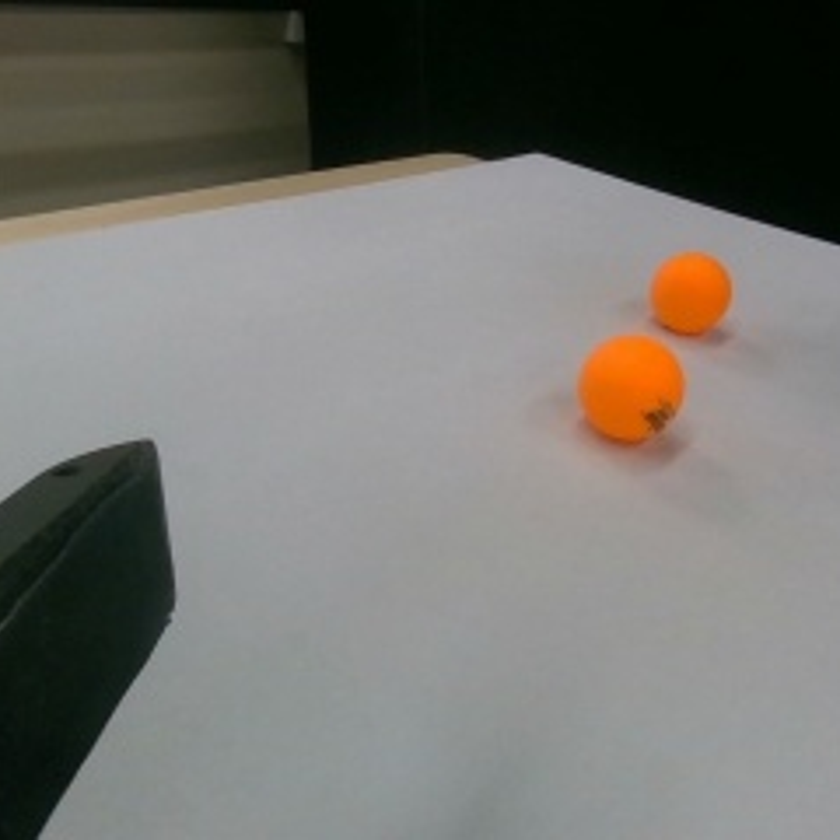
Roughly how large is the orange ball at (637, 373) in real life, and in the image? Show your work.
True size ≈ 3.9 cm
Endpoints: (607, 435), (654, 341)
Size in pixels = sqrt((654 - 607)^2 + (435 - 341)^2) = 105 px
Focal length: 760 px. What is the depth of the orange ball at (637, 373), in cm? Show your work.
Depth = focal length * true size / size in pixels = 760 * 3.9 / 105 = 28.2 cm
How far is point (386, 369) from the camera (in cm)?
32.8
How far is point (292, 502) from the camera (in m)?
0.248
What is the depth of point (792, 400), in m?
0.341
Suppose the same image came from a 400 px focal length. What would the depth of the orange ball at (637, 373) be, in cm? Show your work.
Depth = focal length * true size / size in pixels = 400 * 3.9 / 105 = 14.9 cm
